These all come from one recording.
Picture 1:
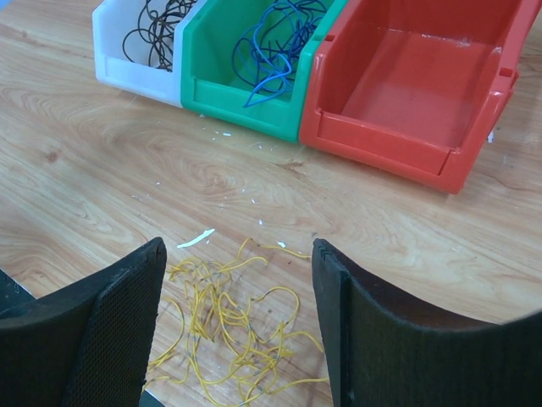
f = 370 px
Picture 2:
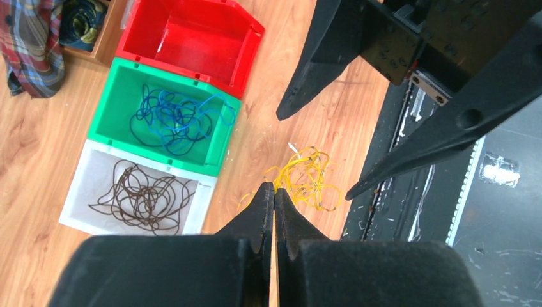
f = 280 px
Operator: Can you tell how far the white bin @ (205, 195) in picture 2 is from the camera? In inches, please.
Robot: 16.2
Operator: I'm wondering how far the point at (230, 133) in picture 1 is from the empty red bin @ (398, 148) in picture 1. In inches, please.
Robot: 6.2
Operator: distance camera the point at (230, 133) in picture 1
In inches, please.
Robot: 13.5
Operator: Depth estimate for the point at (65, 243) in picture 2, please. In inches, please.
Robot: 17.8
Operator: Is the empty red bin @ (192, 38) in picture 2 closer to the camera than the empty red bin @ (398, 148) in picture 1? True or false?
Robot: false
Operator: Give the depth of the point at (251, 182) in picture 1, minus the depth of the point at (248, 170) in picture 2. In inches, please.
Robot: -5.2
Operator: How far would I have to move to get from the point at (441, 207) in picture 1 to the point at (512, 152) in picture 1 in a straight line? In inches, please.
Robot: 2.8
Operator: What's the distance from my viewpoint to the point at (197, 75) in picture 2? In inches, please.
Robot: 14.8
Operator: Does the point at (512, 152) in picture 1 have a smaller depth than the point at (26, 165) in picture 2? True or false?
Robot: true
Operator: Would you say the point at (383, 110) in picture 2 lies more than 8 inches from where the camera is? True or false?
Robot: true
